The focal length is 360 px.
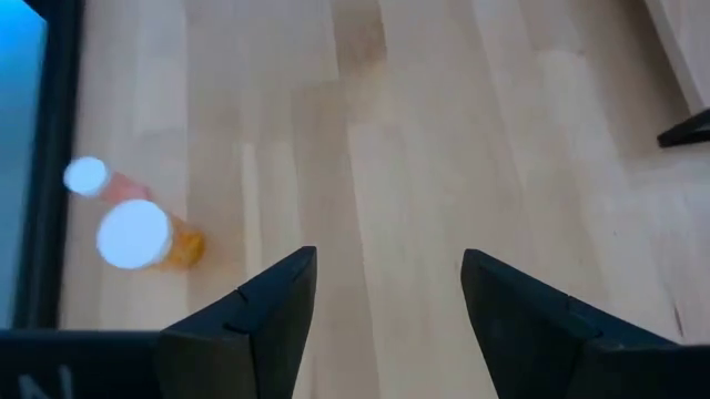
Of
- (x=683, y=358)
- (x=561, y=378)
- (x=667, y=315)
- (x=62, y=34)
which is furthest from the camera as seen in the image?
(x=62, y=34)

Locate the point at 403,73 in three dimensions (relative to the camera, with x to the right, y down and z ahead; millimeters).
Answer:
(42, -121, 334)

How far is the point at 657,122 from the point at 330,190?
0.989 ft

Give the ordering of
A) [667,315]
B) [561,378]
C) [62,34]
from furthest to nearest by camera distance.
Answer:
[62,34] > [667,315] > [561,378]

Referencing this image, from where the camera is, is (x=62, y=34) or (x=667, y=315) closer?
(x=667, y=315)

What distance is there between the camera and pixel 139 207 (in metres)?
0.232

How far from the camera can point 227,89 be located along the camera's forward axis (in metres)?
0.329

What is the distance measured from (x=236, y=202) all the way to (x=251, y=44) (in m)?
0.156

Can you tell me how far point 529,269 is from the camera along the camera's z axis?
287mm

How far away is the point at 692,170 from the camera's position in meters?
0.309

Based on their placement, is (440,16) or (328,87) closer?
(328,87)

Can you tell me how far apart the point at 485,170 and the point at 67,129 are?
0.365 m

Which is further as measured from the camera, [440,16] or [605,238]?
[440,16]

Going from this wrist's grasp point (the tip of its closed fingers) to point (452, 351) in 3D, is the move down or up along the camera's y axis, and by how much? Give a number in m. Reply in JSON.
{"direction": "down", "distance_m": 0.094}

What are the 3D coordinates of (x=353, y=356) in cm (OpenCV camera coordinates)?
(-0.4, 11.6, 27.0)

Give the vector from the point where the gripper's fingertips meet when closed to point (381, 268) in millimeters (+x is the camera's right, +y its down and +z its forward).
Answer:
(8, 33, 178)

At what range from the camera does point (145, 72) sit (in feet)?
1.094

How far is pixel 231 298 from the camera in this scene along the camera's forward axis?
0.070 m

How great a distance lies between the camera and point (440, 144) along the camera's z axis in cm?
31.6

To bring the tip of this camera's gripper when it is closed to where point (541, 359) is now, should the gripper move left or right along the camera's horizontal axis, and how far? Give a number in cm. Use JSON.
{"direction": "right", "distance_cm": 2.5}

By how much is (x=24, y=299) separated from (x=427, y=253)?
305mm

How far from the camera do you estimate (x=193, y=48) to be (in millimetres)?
341

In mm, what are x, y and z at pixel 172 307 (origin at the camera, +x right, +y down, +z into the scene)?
(-145, 82, 279)

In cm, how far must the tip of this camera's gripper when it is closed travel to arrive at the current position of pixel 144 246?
18.6

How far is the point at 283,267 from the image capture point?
8.7 centimetres

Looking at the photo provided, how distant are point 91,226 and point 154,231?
0.112 metres

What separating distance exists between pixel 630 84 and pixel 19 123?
1.822ft
